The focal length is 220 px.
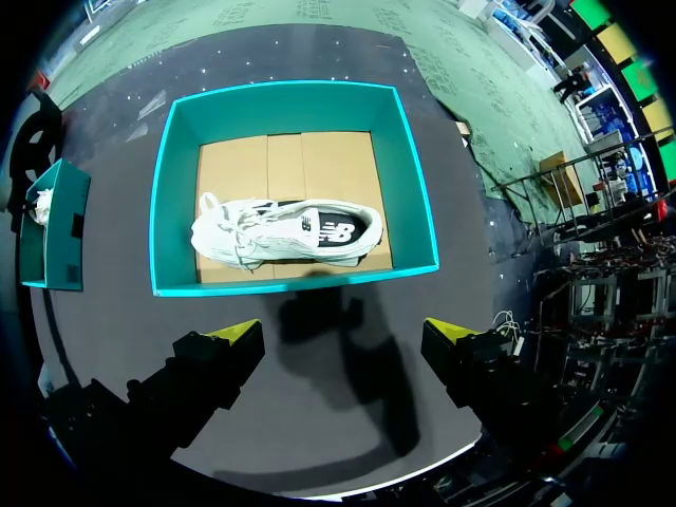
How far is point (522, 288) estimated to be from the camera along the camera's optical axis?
1.451m

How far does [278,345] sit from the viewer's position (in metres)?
0.348

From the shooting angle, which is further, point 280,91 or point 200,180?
point 200,180

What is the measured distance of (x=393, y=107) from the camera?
31.4 centimetres

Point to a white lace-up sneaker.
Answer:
(286, 233)

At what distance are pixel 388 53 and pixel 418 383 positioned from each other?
96.00 inches

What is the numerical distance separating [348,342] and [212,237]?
0.284 meters

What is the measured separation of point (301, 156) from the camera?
0.394 meters

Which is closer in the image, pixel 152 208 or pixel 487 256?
pixel 152 208

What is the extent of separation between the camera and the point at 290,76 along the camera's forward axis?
1283 millimetres

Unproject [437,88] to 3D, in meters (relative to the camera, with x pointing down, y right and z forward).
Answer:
(-1.425, 0.871, 1.561)

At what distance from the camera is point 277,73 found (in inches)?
49.32

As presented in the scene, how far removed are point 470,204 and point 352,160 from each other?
302 mm

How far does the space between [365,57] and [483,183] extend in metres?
1.484

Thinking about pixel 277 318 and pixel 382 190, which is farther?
pixel 382 190

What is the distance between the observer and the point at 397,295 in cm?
40.2

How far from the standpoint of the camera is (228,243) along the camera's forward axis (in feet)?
0.922

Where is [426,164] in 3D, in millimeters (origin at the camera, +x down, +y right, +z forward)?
(-178, 187, 458)
